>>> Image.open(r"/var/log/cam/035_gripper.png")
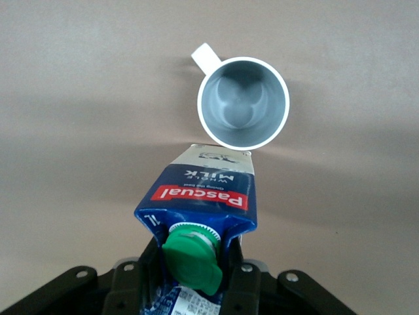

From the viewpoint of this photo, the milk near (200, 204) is 5.4 inches away.
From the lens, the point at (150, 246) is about 5.5 inches away.
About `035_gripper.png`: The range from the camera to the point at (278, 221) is 14.2 inches.
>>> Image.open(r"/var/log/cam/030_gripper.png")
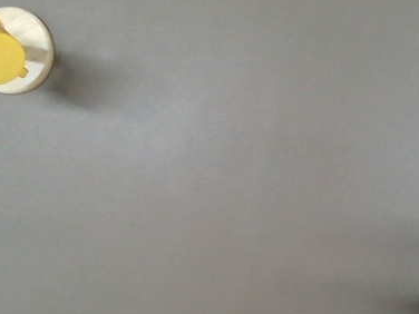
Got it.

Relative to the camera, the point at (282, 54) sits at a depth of 25.5 inches.
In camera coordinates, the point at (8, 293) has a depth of 27.7 inches.
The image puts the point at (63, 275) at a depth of 27.2 inches.
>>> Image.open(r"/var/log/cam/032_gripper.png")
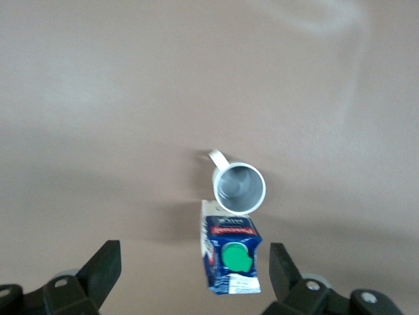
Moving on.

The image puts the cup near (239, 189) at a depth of 19.6 inches.
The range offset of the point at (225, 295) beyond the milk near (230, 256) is 8.6 inches.
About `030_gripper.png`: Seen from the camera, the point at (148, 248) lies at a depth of 26.4 inches.
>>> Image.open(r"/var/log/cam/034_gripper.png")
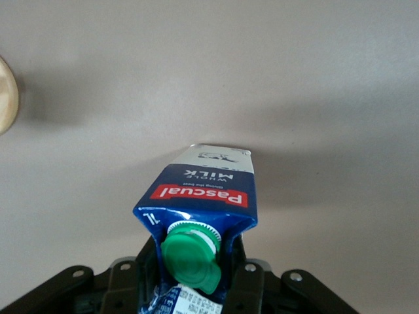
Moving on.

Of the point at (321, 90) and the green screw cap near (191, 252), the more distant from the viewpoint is the point at (321, 90).
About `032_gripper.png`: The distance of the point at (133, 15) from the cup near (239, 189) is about 15.0 inches.
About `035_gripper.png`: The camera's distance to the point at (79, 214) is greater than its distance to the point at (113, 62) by 2.6 inches.
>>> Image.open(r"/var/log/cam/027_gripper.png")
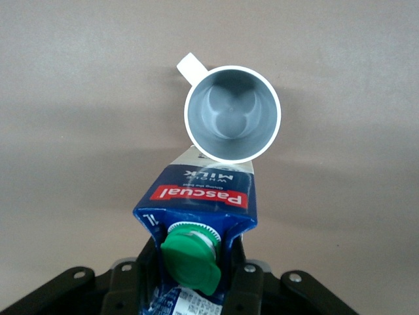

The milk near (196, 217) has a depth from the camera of 5.1 inches.
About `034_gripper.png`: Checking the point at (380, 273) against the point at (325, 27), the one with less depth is the point at (325, 27).
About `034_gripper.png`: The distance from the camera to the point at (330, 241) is 13.7 inches.
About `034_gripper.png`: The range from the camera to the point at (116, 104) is 13.2 inches.
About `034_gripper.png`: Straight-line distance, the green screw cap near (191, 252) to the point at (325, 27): 11.9 inches.
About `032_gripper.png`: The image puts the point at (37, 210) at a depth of 19.3 inches.
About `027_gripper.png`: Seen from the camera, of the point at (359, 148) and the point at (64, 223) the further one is the point at (64, 223).
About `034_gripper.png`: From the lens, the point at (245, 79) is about 12.5 inches away.
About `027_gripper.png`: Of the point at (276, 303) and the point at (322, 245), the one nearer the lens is the point at (276, 303).
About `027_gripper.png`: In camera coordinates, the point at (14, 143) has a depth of 13.4 inches.
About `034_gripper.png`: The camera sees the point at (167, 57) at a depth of 12.5 inches.
